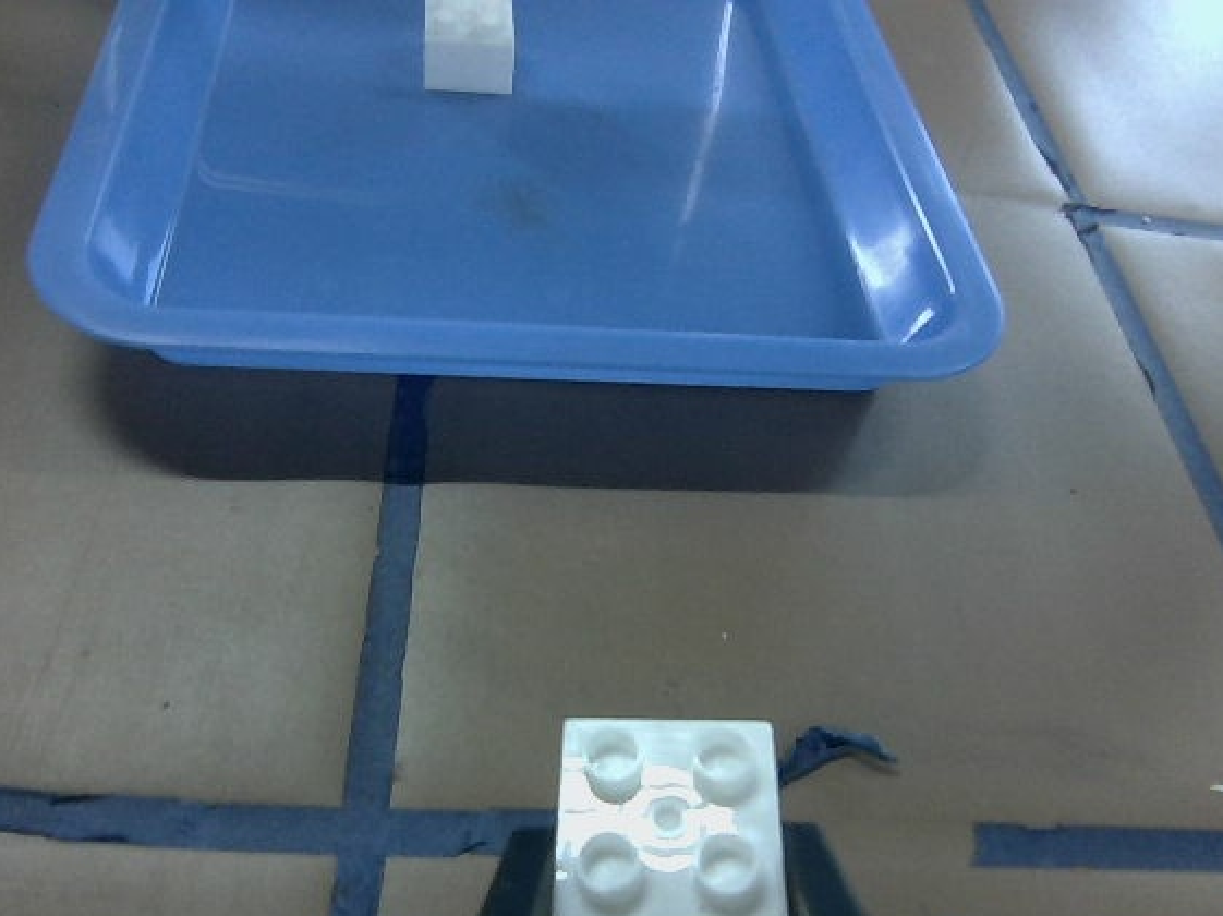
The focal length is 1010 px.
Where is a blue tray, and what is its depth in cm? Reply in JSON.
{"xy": [517, 350], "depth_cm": 25.4}
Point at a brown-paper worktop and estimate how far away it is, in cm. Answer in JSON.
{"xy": [147, 653], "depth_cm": 22.6}
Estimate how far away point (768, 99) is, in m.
0.400
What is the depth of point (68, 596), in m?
0.232
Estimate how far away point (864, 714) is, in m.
0.241
